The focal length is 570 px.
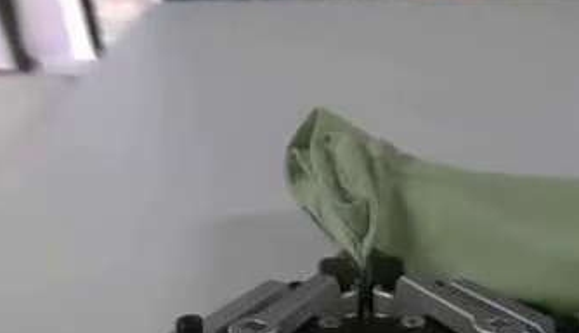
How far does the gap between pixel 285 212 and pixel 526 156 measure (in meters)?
0.15

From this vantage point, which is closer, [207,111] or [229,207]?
[229,207]

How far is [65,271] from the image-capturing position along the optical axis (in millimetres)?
293

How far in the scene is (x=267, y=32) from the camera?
53.5 cm

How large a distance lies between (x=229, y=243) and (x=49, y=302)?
87 millimetres

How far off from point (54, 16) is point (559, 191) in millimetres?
1956

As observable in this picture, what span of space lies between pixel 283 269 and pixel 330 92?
0.18m

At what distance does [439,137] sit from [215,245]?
16.1 centimetres

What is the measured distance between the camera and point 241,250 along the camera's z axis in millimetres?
295

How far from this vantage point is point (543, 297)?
0.26 m

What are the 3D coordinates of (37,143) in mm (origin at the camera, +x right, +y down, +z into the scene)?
(-170, -16, 397)

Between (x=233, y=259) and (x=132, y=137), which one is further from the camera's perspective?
(x=132, y=137)

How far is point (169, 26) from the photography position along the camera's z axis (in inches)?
22.19

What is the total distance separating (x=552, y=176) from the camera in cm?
32.2

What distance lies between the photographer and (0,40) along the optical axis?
78.24 inches

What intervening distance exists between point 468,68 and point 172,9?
320 mm

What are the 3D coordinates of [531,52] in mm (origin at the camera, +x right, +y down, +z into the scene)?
(203, -95, 462)

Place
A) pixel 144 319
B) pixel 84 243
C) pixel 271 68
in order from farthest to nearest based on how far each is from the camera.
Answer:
pixel 271 68
pixel 84 243
pixel 144 319

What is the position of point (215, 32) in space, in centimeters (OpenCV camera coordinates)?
(-7.0, -12.8, 54.3)

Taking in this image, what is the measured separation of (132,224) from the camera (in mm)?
319

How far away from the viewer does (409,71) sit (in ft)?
1.47

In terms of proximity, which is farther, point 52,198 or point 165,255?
point 52,198

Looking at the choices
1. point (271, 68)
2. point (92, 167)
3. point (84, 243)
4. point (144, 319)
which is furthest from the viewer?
point (271, 68)
